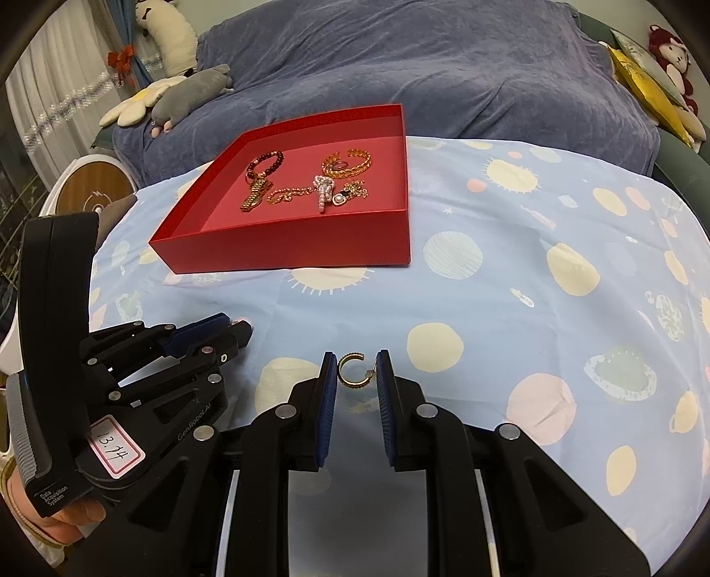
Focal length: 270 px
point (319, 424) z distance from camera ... 77 mm
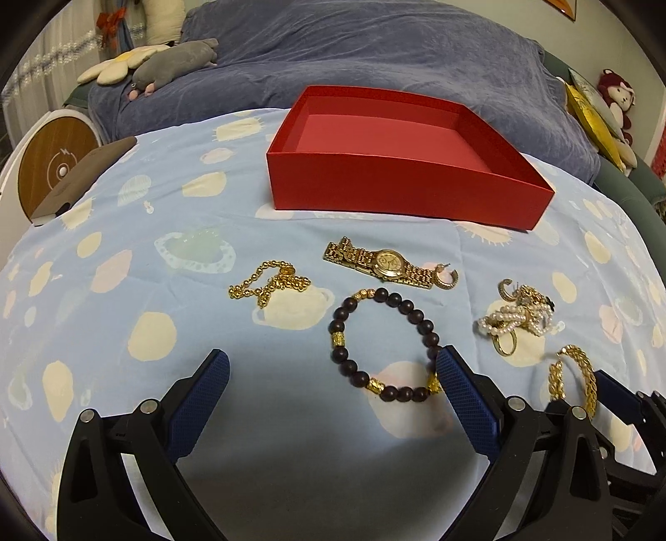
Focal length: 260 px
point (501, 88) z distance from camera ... 711 mm
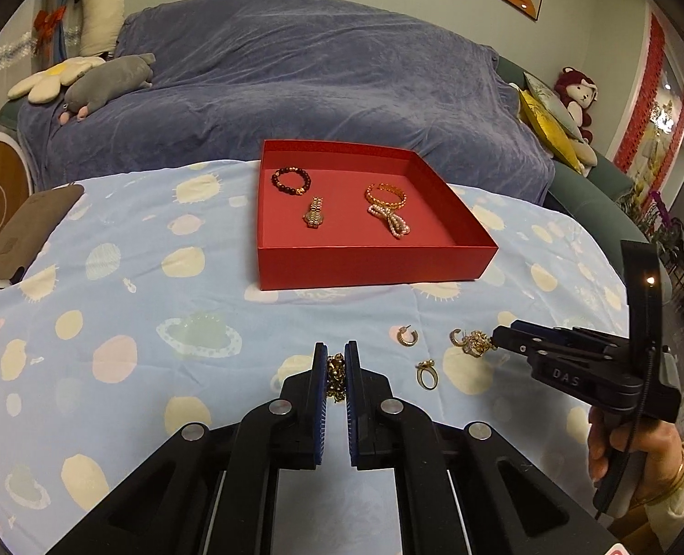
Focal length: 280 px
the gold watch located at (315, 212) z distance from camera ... 322 mm
